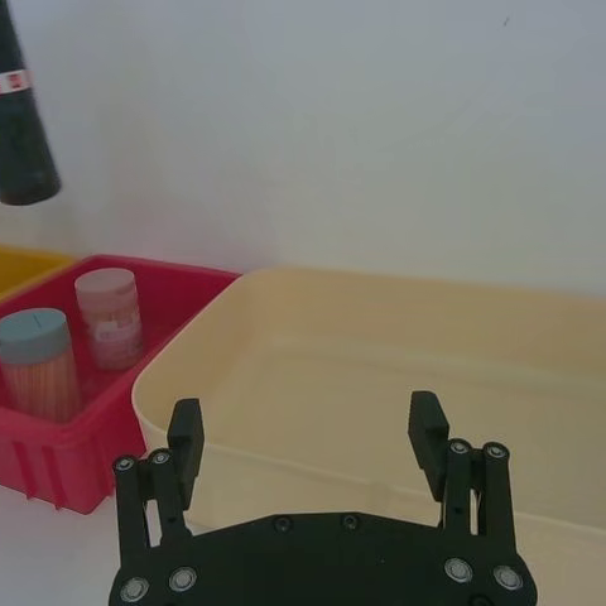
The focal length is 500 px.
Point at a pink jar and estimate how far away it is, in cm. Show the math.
Position in the image: (105, 291)
Opposite edges: (102, 269), (119, 368)
Size in pixels = sqrt((119 - 102)^2 + (368 - 269)^2) = 100 px
Real size ≈ 8.8 cm
Distance = focal length * real size / size in pixels = 500 * 8.8 / 100 = 44.0 cm
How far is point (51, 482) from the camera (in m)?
0.289
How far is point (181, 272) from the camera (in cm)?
47.7
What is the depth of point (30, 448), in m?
0.282
